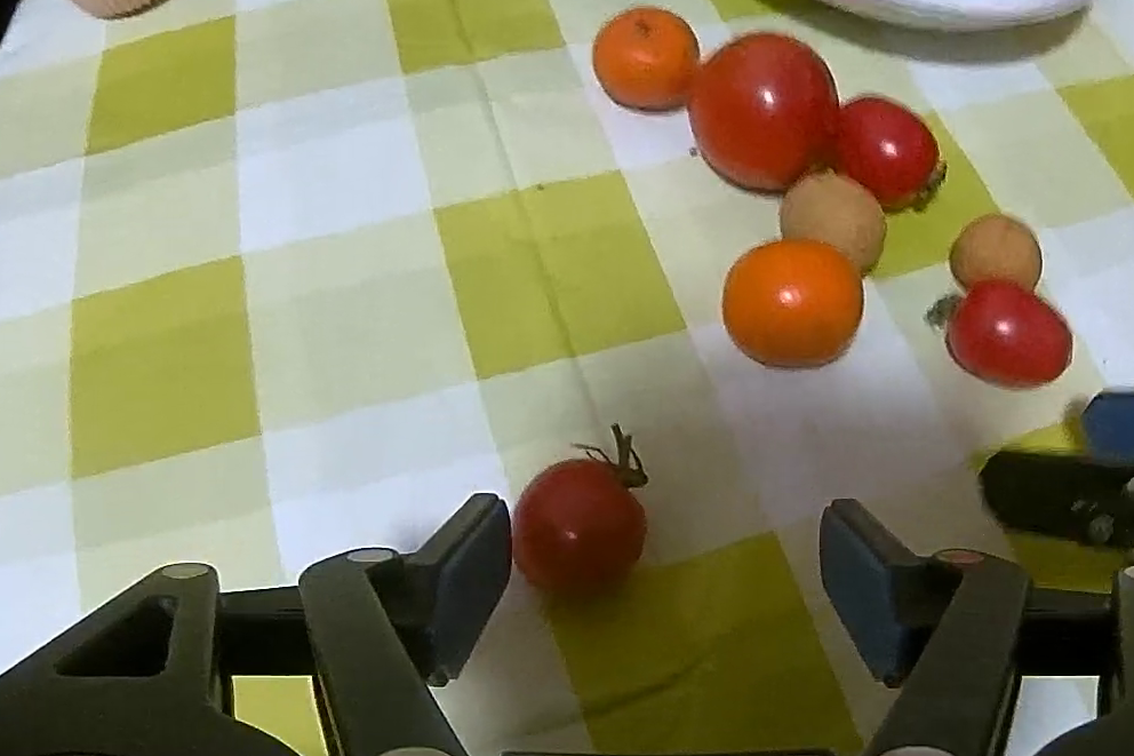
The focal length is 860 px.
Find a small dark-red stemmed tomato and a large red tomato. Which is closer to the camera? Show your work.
Small dark-red stemmed tomato: at (581, 524), depth ≈ 16.7 cm
Large red tomato: at (765, 101), depth ≈ 22.1 cm
Comparison: 16.7 < 22.1
Closer: small dark-red stemmed tomato
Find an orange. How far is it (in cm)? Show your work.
Position in the image: (790, 292)
Endpoints: (723, 303), (862, 303)
Size in pixels = 862 − 723 = 139 px
True size ≈ 3.4 cm
Distance from the camera = focal length × true size / size in pixels = 860 × 3.4 / 139 = 21.0 cm
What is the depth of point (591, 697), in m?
0.168
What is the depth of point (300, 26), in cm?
26.4
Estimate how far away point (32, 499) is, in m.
0.169
